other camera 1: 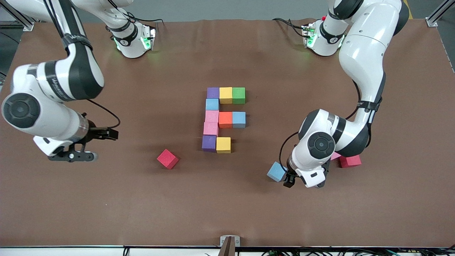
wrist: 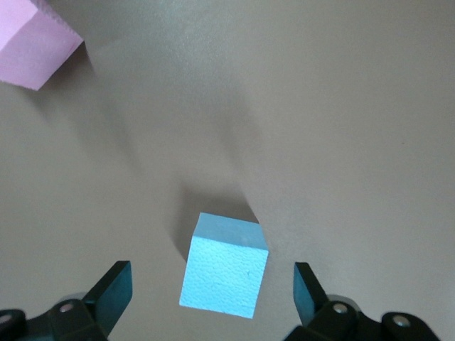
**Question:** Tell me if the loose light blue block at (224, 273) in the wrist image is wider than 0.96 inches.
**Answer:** Yes.

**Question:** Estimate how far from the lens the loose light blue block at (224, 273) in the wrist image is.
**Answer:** 8.3 inches.

